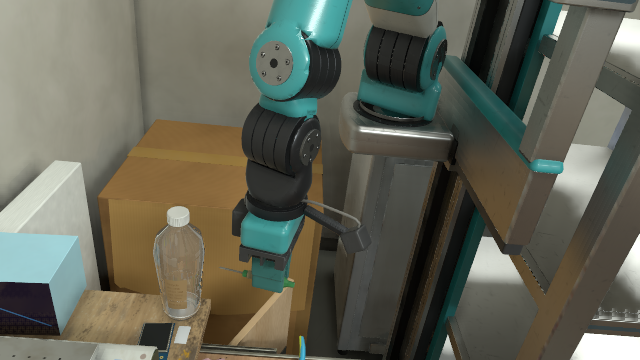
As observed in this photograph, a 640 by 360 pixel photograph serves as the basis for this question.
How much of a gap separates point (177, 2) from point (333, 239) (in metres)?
1.106

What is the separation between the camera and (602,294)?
513mm

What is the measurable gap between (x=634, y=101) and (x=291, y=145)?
0.328m

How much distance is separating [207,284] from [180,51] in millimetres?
839

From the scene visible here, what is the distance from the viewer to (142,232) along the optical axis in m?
1.185

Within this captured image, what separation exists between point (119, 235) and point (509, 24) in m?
1.003

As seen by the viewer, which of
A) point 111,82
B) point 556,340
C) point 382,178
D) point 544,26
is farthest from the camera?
point 111,82

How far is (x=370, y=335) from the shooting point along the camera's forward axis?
1525mm

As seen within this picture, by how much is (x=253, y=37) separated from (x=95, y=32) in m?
0.513

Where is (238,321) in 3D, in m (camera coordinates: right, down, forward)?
(-0.236, 0.409, 1.358)

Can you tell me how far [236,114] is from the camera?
175.2 cm

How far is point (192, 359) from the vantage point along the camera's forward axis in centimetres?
60.8

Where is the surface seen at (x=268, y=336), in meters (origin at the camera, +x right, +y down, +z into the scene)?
(-0.099, 0.300, 0.901)

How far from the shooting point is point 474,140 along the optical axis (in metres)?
0.656

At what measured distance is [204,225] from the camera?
3.876ft

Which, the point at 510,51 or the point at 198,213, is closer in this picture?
the point at 510,51

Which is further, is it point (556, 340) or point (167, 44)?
point (167, 44)

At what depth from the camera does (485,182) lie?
60.6cm

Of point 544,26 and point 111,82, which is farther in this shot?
point 111,82

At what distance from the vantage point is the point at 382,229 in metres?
1.317

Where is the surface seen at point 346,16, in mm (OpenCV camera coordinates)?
(25, -157, 451)

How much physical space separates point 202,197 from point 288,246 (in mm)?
731

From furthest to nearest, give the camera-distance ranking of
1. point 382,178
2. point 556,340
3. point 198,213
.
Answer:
point 382,178, point 198,213, point 556,340
